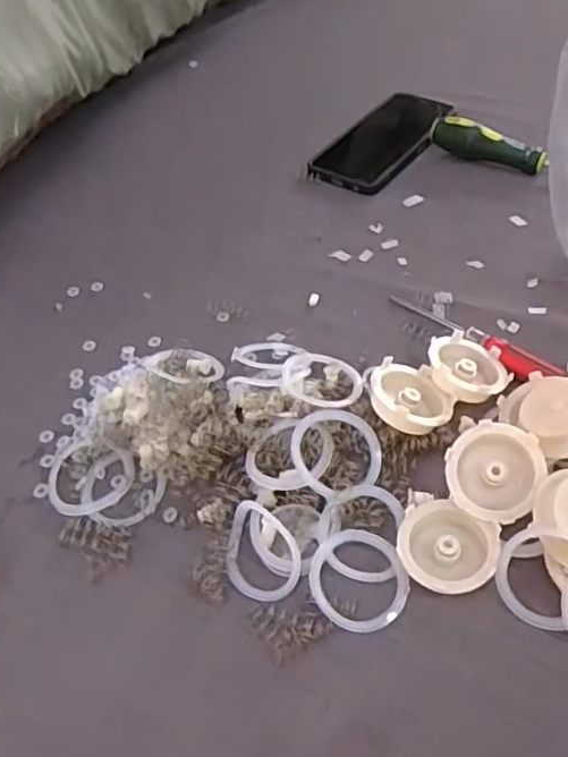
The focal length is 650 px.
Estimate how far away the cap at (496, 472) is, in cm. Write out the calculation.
Opposite edges: (497, 422), (497, 523)
Actual span across the view ≈ 5.7 cm
Span in pixels = 523 − 422 = 101 px
Distance from the camera = focal length × actual span ÷ span in pixels = 650 × 5.7 ÷ 101 = 36.7 cm
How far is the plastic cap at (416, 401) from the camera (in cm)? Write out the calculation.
Opposite edges: (369, 397), (454, 397)
Actual span across the view ≈ 5.3 cm
Span in pixels = 454 − 369 = 85 px
Distance from the camera = focal length × actual span ÷ span in pixels = 650 × 5.3 ÷ 85 = 40.5 cm
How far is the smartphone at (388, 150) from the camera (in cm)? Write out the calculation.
Opposite edges: (332, 184), (436, 100)
Actual span across the view ≈ 13.0 cm
Span in pixels = √((436 − 332)² + (184 − 100)²) = 134 px
Distance from the camera = focal length × actual span ÷ span in pixels = 650 × 13.0 ÷ 134 = 63.1 cm
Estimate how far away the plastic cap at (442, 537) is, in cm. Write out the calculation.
Opposite edges: (396, 544), (500, 544)
Actual span across the view ≈ 5.7 cm
Span in pixels = 500 − 396 = 104 px
Distance from the camera = focal length × actual span ÷ span in pixels = 650 × 5.7 ÷ 104 = 35.6 cm
